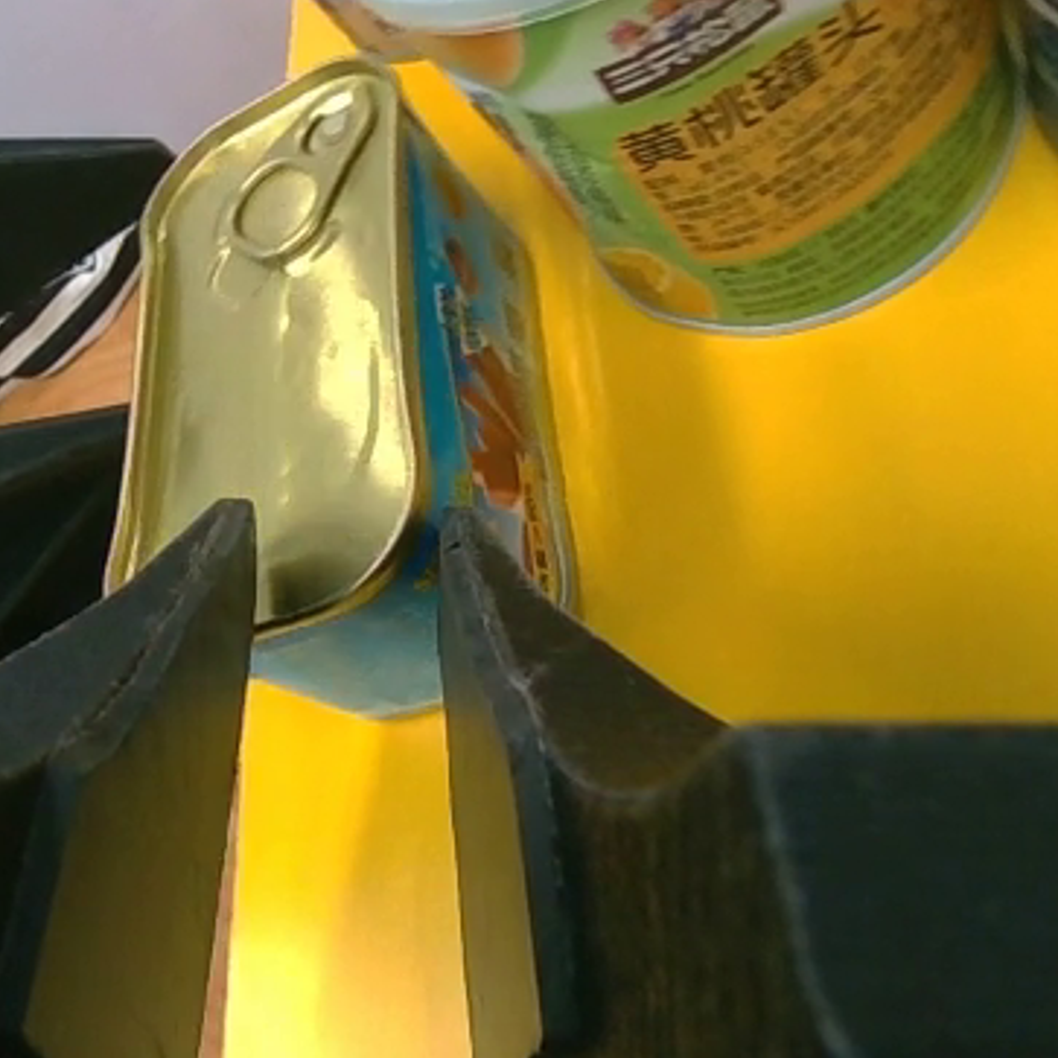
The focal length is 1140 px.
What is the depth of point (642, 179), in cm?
14.9
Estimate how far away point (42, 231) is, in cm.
26.1
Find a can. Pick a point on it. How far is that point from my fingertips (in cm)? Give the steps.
Where the fingertips would meet: pixel (344, 535), depth ~ 14.9 cm
Can: pixel (339, 365), depth ~ 15.8 cm
Forward = object depth - fingertip depth = 15.8 - 14.9 = 0.9 cm
Right of the fingertips ~ -0.1 cm
Down from the fingertips ~ -2.2 cm
Total distance = sqrt(forward**2 + right**2 + down**2) = sqrt(0.9**2 + (-0.1)**2 + (-2.2)**2) = 2.4 cm
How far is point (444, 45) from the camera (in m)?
0.14
